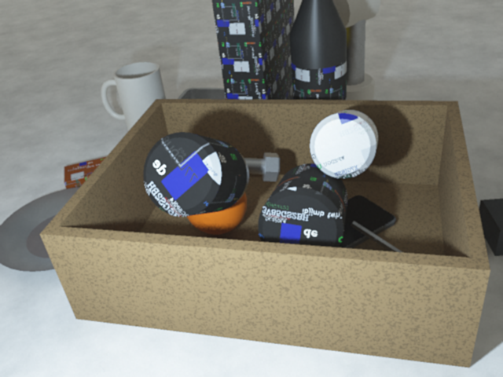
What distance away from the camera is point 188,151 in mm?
498

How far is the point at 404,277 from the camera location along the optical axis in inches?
16.83

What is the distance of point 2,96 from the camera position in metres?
1.128

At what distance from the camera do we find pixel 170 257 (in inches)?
18.81

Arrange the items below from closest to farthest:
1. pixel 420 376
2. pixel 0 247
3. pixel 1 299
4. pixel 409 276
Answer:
1. pixel 409 276
2. pixel 420 376
3. pixel 1 299
4. pixel 0 247

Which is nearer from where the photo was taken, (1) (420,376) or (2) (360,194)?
(1) (420,376)

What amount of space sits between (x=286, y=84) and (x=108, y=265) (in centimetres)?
43.3

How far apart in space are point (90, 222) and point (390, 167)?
39.0 centimetres

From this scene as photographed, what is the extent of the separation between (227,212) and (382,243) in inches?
7.17

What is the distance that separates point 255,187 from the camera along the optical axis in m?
0.739

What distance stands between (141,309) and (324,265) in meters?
0.204

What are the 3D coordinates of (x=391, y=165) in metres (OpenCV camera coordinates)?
(0.186, -0.031, 0.698)

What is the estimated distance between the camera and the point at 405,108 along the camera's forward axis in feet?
2.127

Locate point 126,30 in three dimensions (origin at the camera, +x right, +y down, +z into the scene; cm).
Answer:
(-34.6, -43.8, 144.4)

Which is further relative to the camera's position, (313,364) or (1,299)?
(1,299)

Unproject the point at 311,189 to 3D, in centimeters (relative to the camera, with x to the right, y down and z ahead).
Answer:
(5.8, 0.1, 50.1)

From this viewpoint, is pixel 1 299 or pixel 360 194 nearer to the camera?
pixel 1 299

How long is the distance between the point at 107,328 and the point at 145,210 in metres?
0.183

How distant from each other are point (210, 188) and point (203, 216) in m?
0.132

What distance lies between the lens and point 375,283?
439 mm

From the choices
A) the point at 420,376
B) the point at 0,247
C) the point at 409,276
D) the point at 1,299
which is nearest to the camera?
the point at 409,276

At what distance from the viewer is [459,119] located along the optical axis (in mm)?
602

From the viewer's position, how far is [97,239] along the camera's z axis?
0.487 meters
